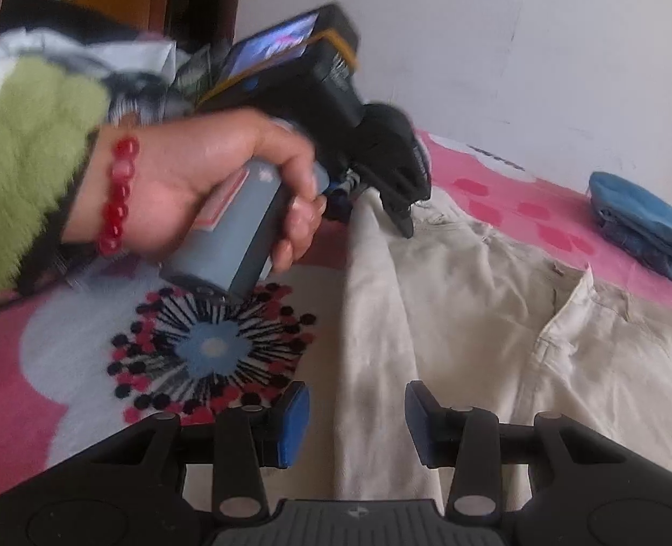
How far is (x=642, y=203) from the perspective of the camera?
0.46 meters

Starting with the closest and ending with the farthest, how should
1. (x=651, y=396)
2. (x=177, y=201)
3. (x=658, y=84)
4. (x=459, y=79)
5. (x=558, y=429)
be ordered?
(x=558, y=429), (x=177, y=201), (x=651, y=396), (x=658, y=84), (x=459, y=79)

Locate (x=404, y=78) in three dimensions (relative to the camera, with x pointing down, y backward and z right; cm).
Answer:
(-70.0, -131.2, 23.8)

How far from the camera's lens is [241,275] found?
153 millimetres

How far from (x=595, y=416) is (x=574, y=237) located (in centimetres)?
30.6

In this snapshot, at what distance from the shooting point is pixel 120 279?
23.5 cm

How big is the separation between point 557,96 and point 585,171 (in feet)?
0.88

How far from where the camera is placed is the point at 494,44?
1.09 m

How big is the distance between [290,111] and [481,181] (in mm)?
395

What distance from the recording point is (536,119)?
44.87 inches

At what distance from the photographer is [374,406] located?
174mm

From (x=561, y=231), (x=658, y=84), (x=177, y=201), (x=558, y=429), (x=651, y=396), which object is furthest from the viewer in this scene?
(x=658, y=84)

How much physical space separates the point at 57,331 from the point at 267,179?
15.1 centimetres

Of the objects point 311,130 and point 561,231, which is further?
point 561,231

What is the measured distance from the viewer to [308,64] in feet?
0.52

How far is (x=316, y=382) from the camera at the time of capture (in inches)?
8.03

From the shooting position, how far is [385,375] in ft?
0.62

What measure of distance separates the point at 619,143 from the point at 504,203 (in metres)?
0.96

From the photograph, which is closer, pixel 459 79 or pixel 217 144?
pixel 217 144

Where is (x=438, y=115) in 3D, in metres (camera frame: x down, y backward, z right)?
(-0.560, -1.317, 0.354)

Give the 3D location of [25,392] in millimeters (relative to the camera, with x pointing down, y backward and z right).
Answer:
(58, -156, -163)

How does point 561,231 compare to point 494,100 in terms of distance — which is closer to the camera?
point 561,231

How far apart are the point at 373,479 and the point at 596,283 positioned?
0.26 m
